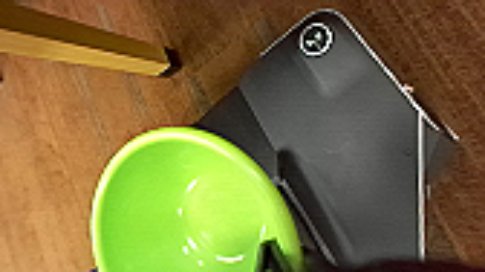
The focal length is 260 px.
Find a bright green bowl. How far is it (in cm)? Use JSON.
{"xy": [189, 206], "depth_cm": 16.8}
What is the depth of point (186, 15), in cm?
91.7
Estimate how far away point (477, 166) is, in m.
0.56
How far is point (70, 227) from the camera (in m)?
1.50
